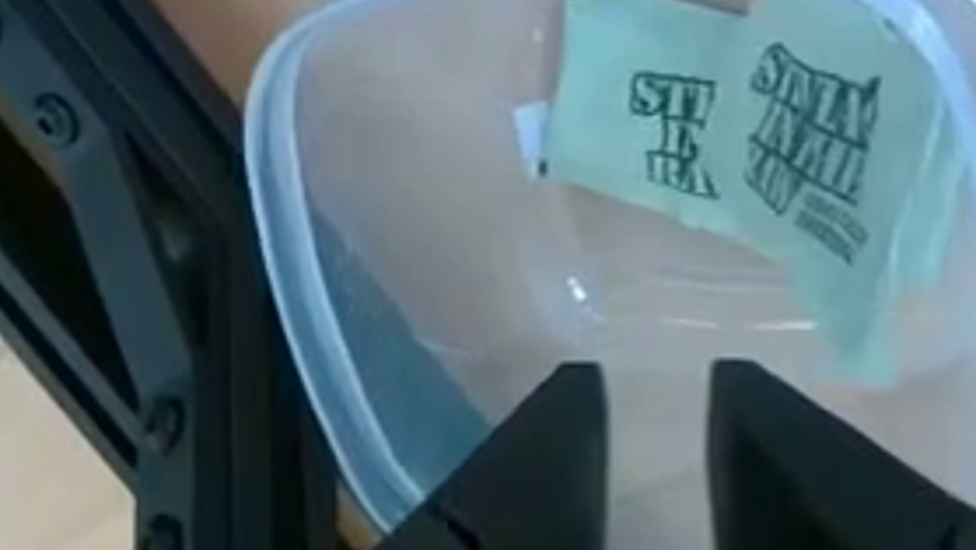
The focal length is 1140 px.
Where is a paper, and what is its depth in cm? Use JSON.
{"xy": [648, 40], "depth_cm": 16.9}
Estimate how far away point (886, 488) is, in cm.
7.6
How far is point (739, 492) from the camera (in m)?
0.087
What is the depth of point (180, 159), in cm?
19.6
